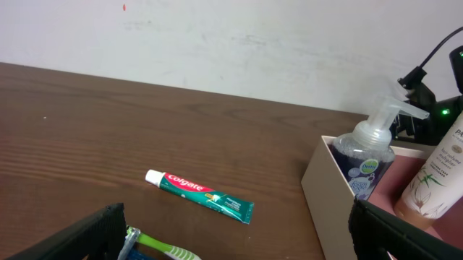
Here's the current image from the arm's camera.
Question: Would moving the tube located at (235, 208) rightward in the camera view bring it horizontally closer to the bottle located at (362, 152)?
Answer: yes

Question: A sideways reach starts at the tube and ends at the bottle located at (362, 152). Which image direction is that, left or right?
Answer: right

